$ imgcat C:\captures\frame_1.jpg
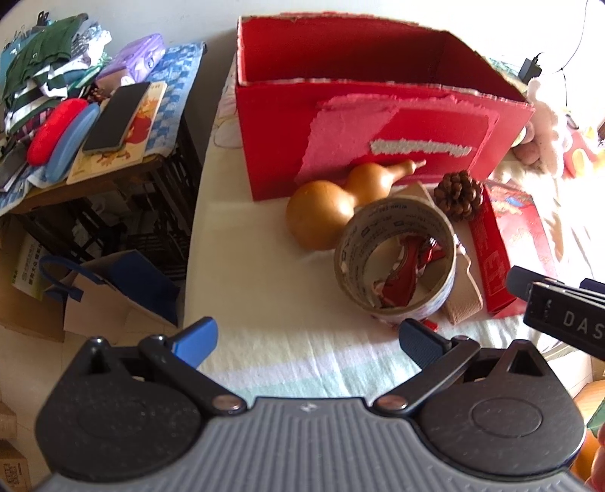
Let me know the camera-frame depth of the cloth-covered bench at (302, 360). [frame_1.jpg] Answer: Around 218 mm
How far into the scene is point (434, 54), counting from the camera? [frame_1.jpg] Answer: Around 302 mm
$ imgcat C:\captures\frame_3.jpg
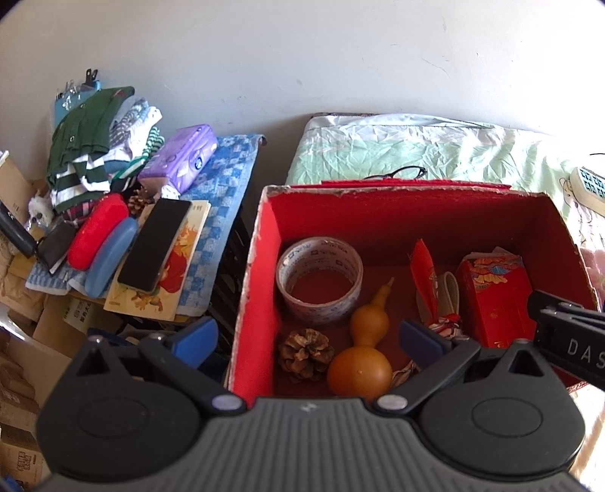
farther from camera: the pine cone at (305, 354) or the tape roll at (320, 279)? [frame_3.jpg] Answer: The tape roll
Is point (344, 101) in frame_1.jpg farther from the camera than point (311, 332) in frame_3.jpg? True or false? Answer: False
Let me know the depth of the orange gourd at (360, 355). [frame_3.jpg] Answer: Around 225 mm
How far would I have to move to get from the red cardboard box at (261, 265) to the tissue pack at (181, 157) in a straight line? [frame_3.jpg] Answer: Around 353 mm
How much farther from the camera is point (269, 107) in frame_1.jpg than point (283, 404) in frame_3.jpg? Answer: 115 mm
